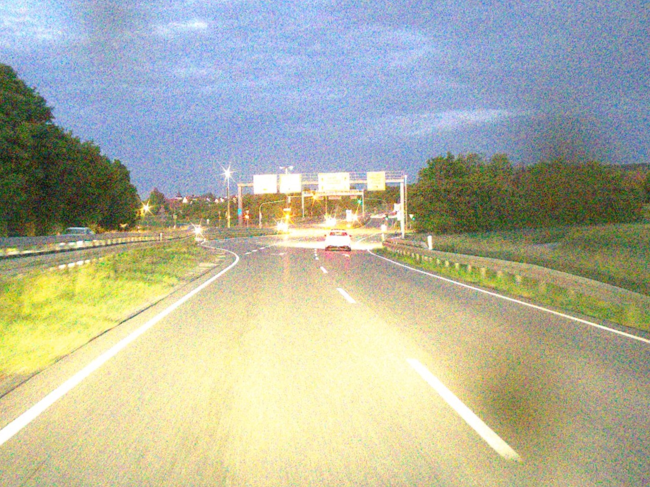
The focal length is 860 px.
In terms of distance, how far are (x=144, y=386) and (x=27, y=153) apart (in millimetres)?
53124

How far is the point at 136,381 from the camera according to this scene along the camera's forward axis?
8.34m

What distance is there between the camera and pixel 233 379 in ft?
27.7

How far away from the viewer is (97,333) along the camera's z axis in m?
12.1

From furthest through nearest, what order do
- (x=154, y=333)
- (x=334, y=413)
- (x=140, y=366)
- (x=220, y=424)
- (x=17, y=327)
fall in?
(x=154, y=333) > (x=17, y=327) > (x=140, y=366) > (x=334, y=413) > (x=220, y=424)

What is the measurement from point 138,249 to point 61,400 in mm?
30090

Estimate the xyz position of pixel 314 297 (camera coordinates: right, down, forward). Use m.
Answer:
(-0.22, 1.11, 18.49)

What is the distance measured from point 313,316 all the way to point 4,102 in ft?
152

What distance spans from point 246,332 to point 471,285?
38.2 ft

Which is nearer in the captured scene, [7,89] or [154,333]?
[154,333]

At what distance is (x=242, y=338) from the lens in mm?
11598

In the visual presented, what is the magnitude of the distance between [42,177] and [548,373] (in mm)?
57498

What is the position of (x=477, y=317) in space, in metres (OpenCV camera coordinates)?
(2.55, 1.19, 14.48)

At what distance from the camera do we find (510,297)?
18.7 metres

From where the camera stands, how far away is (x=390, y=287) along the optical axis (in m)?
21.8

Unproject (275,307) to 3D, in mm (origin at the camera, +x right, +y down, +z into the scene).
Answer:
(-945, 1142, 16107)

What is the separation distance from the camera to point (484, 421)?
6781 mm

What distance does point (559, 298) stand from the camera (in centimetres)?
1863

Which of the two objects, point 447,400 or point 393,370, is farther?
point 393,370

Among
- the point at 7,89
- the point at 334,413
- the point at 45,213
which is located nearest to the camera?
the point at 334,413

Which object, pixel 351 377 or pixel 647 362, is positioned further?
pixel 647 362

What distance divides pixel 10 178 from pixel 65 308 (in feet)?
149

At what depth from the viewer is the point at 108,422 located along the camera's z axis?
6585 mm
